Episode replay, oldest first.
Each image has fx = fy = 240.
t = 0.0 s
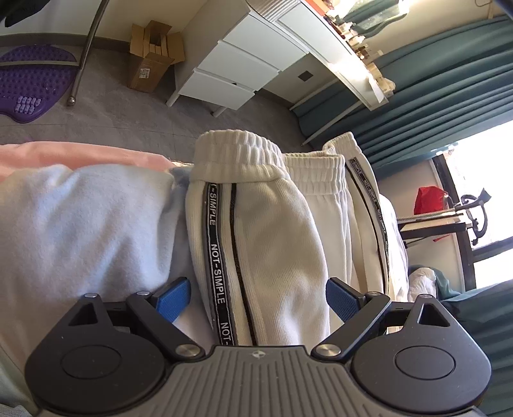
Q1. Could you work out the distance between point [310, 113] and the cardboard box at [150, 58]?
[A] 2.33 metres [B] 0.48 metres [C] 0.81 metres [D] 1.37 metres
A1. [D]

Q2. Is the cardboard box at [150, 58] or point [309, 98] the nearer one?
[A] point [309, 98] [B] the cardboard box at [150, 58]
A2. [B]

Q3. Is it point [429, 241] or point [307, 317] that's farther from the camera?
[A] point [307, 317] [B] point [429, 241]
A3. [B]

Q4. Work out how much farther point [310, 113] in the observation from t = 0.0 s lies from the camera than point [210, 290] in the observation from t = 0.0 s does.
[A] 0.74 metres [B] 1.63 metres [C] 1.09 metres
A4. [B]

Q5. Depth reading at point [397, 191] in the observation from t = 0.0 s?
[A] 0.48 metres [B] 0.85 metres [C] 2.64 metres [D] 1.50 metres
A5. [D]

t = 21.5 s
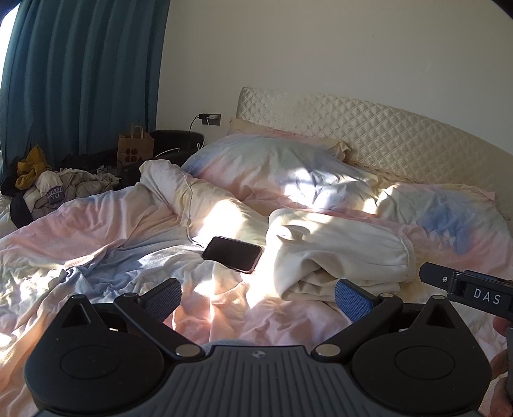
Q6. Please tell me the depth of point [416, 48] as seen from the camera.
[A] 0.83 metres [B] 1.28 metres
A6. [A]

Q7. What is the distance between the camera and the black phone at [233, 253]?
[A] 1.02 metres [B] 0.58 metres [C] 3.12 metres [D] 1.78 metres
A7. [B]

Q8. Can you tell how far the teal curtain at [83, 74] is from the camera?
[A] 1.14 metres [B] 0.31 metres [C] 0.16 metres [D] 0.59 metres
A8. [A]

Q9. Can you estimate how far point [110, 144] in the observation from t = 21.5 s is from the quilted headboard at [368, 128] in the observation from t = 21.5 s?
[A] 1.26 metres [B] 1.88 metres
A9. [B]

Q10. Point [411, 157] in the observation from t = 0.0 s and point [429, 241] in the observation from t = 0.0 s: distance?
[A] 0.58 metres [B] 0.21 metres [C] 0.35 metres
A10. [A]

